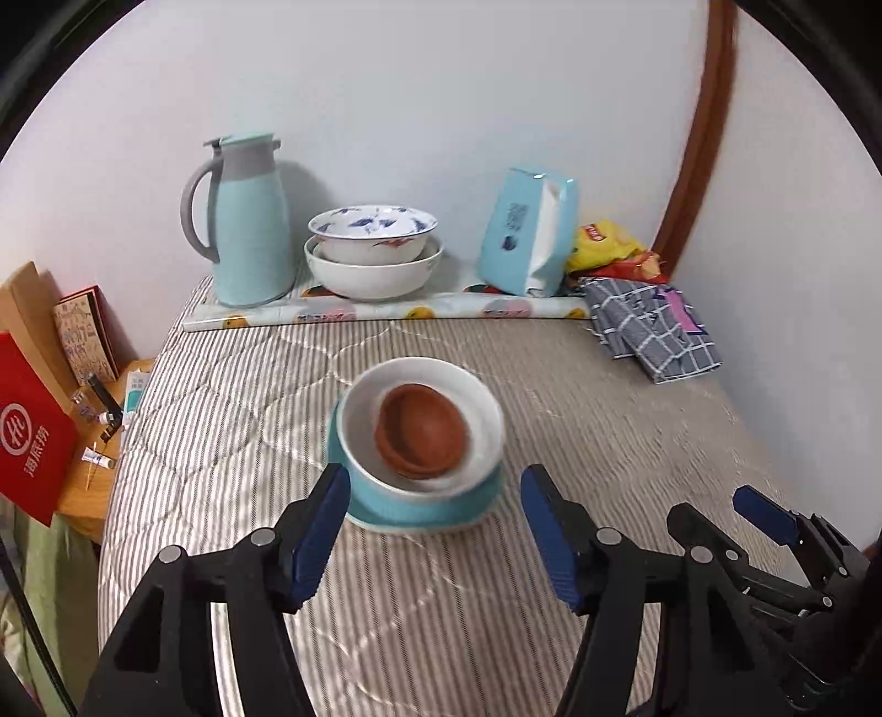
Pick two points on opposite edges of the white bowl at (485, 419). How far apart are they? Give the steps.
Real size ≈ 12.1 cm
Edge pixels: (362, 374), (481, 482)
Apparent size = √((481 − 362)² + (482 − 374)²) = 161 px
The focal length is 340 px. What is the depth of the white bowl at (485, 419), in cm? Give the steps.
Distance = focal length × real size / apparent size = 340 × 12.1 / 161 = 25.6 cm
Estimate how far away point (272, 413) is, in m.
0.32
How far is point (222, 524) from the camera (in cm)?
23.1
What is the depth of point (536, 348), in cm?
44.4
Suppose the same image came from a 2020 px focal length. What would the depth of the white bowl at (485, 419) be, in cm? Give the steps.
Distance = focal length × real size / apparent size = 2020 × 12.1 / 161 = 151.8 cm
